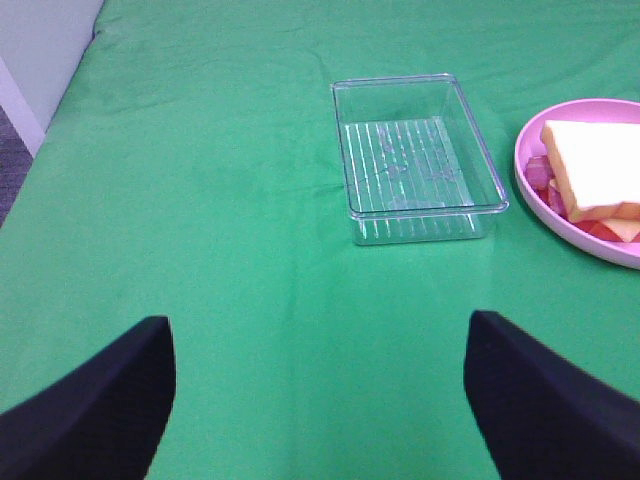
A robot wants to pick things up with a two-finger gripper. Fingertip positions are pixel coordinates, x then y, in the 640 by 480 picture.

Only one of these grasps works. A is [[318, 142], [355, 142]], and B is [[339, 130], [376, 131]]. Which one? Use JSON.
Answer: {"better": "A", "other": "too_narrow"}

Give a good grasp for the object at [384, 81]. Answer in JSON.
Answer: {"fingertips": [[439, 149], [489, 130]]}

